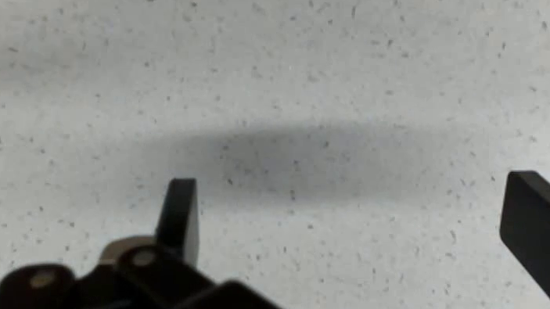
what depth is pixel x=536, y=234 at 148 mm
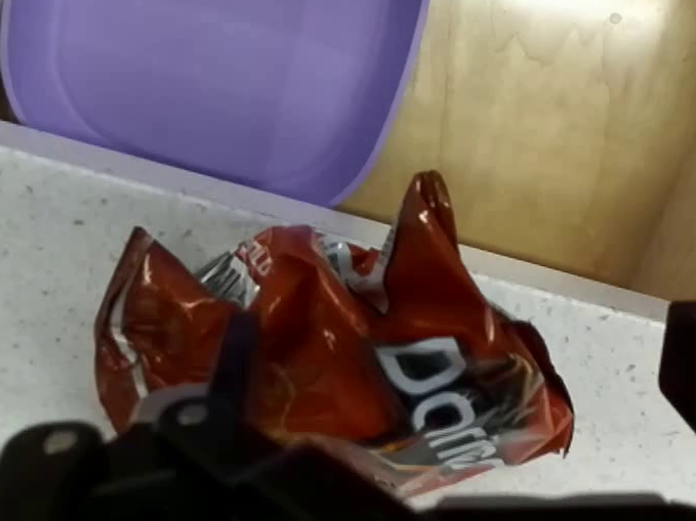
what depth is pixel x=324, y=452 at 100 mm
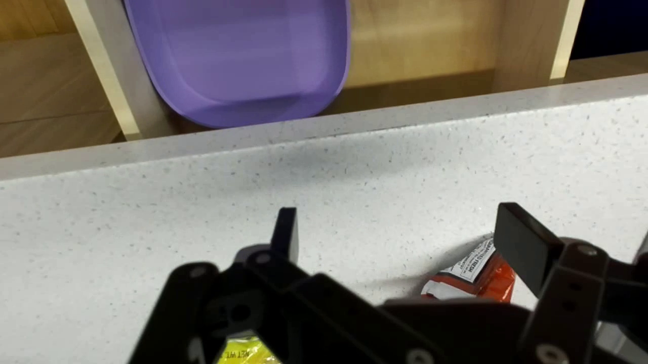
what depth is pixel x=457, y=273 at 311 mm
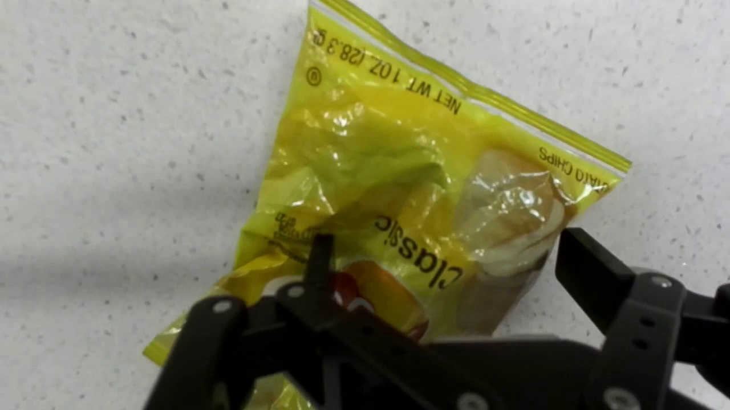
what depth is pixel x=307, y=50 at 143 mm
